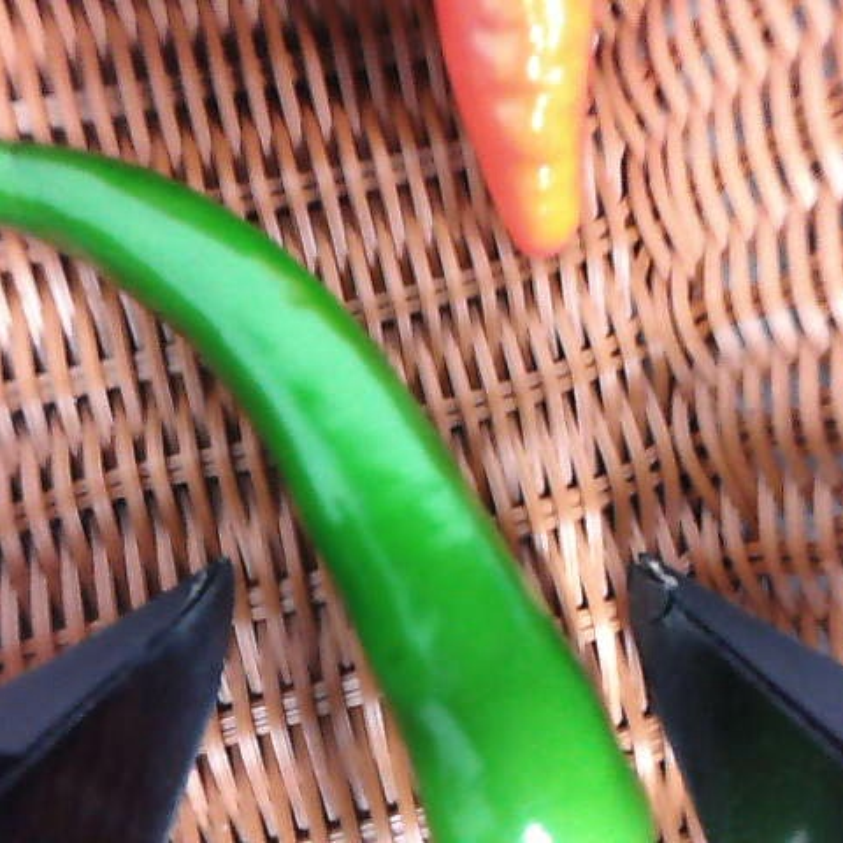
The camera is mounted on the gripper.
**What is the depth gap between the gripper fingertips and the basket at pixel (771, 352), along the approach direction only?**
about 2.0 cm

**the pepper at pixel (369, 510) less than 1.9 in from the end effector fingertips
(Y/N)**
Y

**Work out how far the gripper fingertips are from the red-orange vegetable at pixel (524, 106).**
about 7.9 cm

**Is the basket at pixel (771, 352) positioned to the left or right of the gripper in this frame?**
right

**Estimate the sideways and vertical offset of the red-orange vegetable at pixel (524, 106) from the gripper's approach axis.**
right by 1.5 cm; up by 7.4 cm

